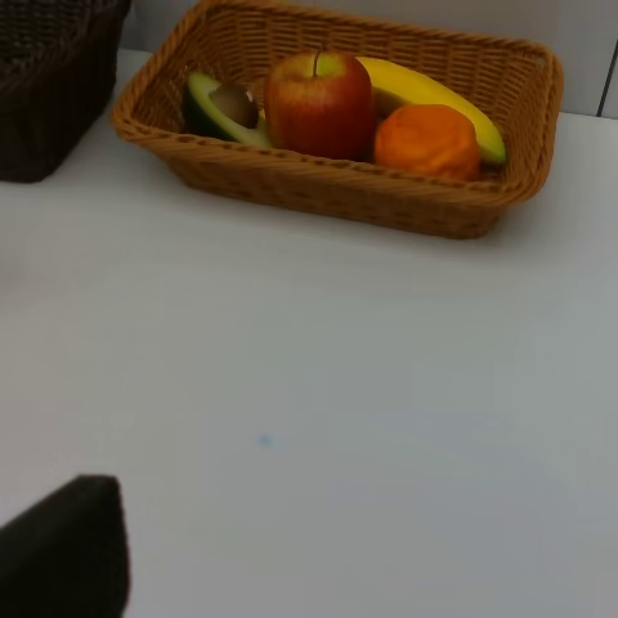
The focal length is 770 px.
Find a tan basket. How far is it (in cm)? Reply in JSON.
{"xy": [336, 198], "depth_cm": 53.6}
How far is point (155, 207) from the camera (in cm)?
56.6
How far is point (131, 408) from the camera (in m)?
0.45
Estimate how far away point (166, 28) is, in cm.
67.0
